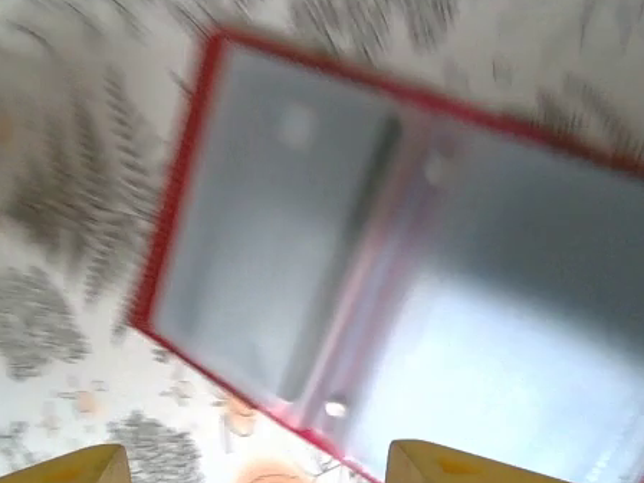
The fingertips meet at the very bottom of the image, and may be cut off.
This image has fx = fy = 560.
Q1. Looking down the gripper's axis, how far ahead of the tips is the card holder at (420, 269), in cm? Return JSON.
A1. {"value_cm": 6.1}

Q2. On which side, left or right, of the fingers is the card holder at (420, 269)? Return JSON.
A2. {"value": "right"}

